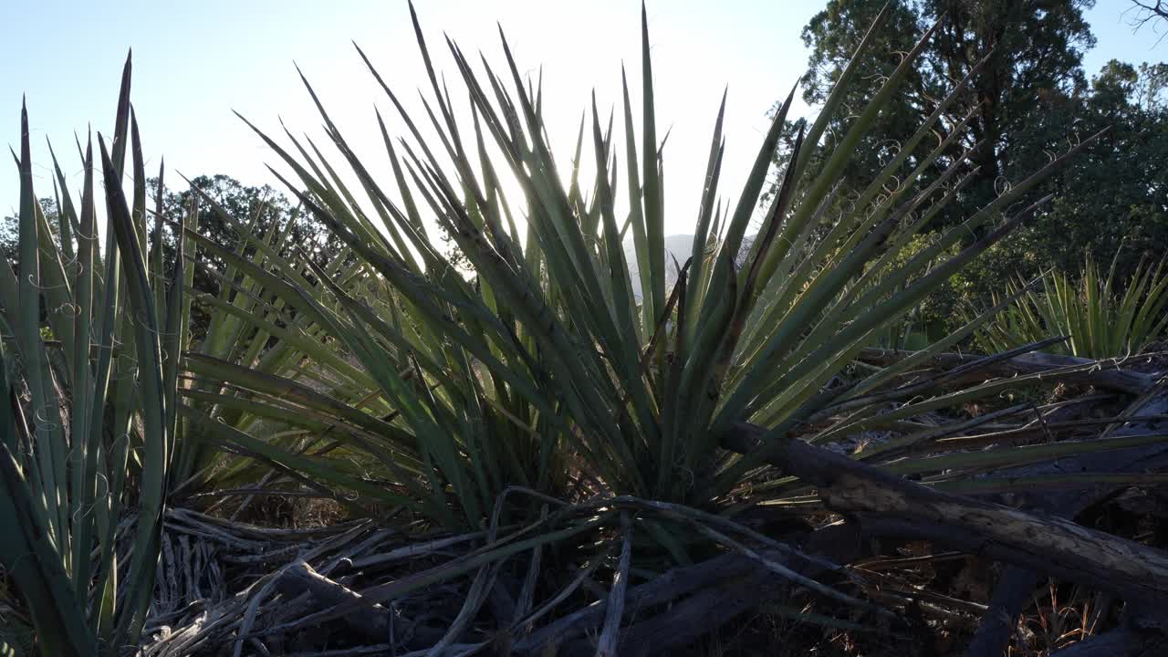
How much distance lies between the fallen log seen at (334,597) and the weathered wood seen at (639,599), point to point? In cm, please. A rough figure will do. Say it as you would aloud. forty-seven centimetres
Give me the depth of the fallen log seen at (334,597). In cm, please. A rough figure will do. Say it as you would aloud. one hundred sixty centimetres
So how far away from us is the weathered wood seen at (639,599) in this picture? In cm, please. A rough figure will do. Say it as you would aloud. one hundred sixty-two centimetres
